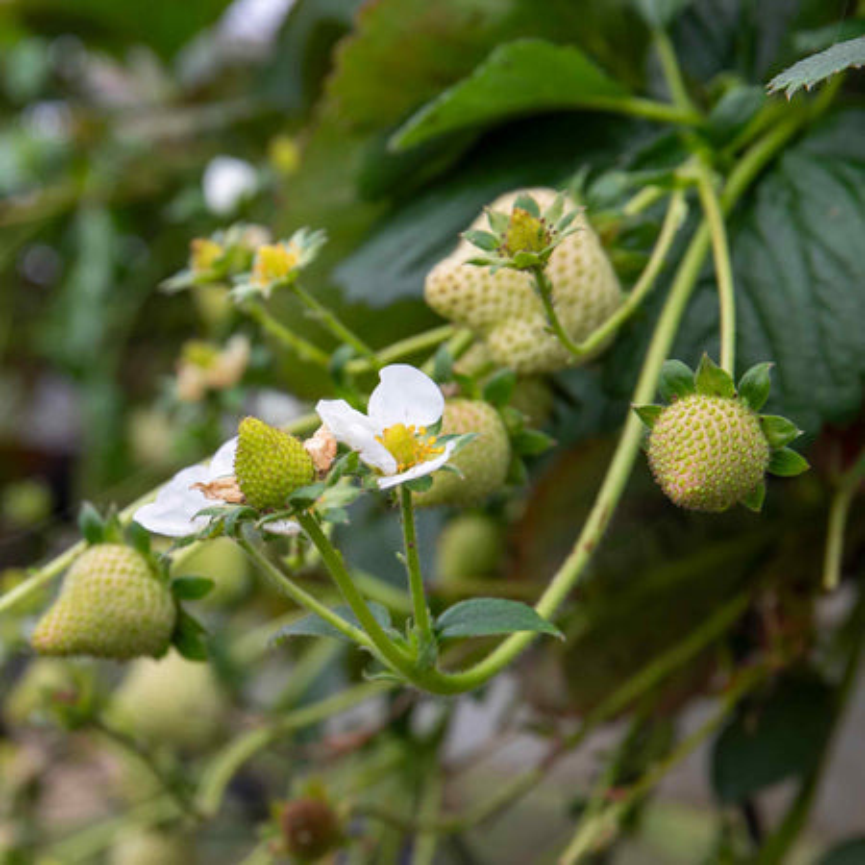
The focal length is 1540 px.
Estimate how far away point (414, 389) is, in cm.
26.2
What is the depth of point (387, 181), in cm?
38.5
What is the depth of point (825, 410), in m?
0.311
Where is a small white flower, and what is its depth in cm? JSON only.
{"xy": [195, 498], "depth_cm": 26.5}
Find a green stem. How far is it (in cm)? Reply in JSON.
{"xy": [719, 268], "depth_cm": 30.0}
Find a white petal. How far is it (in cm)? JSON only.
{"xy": [356, 433], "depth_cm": 25.0}
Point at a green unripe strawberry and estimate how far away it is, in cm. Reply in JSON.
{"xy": [519, 300], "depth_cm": 30.2}
